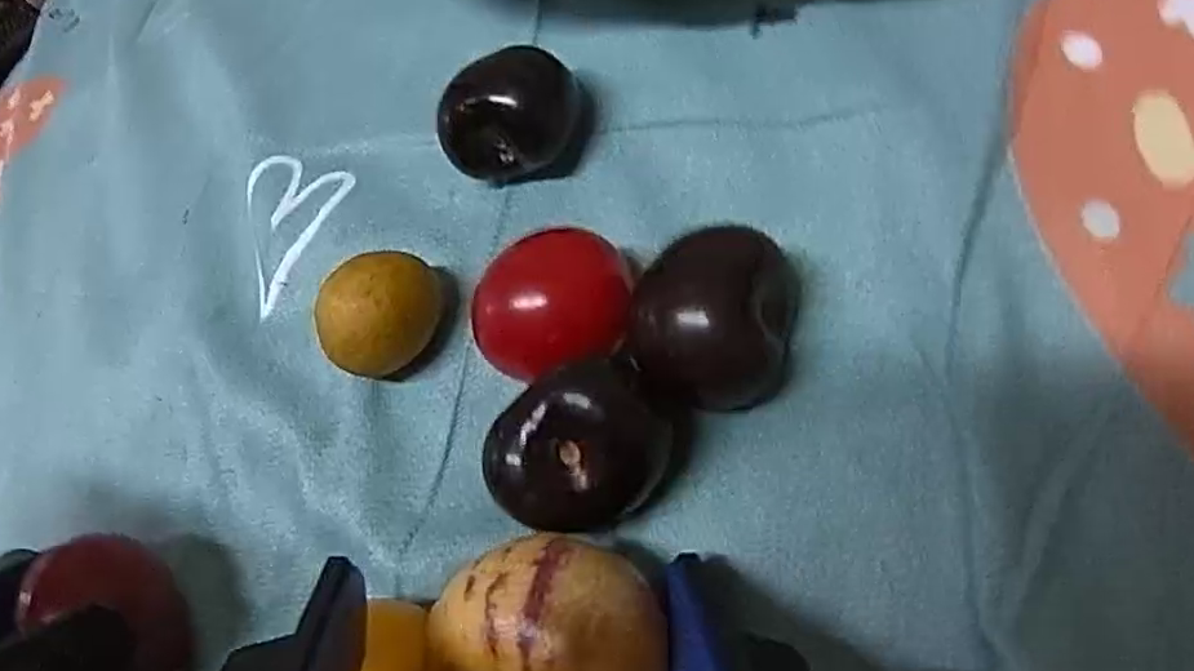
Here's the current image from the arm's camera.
Which way would a fan aimed from the dark fruit located at (715, 306) at the pale speckled fruit located at (378, 311) push the air, left or right as seen by the camera?
A: left
B: right
A

A person faces the camera. To push the dark fruit located at (715, 306) toward the pale speckled fruit located at (378, 311), which way should they slide it, their left or right?
A: left
B: right
B

